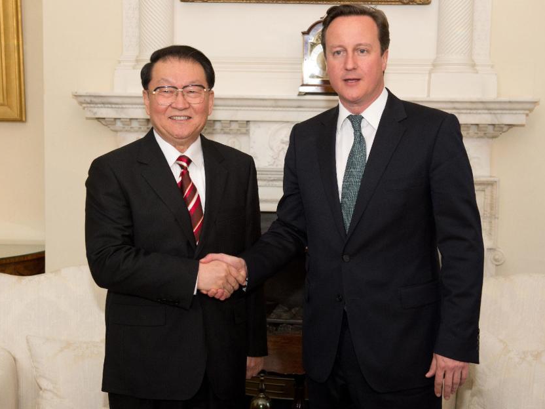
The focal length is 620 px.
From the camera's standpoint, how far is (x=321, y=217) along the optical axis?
6.12 ft

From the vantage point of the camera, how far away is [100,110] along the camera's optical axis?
347cm

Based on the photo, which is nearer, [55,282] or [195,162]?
[195,162]

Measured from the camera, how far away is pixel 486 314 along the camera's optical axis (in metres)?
2.76

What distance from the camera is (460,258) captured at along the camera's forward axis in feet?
5.62

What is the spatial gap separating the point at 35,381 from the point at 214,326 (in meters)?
1.23

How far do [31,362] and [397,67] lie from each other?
2.42m

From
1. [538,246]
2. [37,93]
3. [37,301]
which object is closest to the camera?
[37,301]

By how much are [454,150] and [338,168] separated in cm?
35

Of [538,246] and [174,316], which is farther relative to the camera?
[538,246]

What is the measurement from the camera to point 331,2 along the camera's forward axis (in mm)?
3505

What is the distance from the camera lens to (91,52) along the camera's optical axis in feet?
11.9

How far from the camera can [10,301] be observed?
2.79m

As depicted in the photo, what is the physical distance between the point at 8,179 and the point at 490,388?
3354 millimetres

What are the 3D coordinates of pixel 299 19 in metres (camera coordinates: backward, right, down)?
(-3.56, 0.16, -1.06)

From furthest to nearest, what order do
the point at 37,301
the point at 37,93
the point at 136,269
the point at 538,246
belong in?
the point at 37,93 > the point at 538,246 > the point at 37,301 > the point at 136,269

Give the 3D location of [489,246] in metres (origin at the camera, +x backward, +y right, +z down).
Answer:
(-3.47, 1.22, 0.23)

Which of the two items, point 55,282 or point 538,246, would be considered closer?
point 55,282

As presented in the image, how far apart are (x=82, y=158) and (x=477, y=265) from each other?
2617mm

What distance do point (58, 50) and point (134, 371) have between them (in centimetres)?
236

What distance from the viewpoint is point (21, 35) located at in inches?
162

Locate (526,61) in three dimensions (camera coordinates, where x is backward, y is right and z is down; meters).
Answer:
(-3.42, 1.41, -0.79)

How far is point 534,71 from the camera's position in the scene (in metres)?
3.42
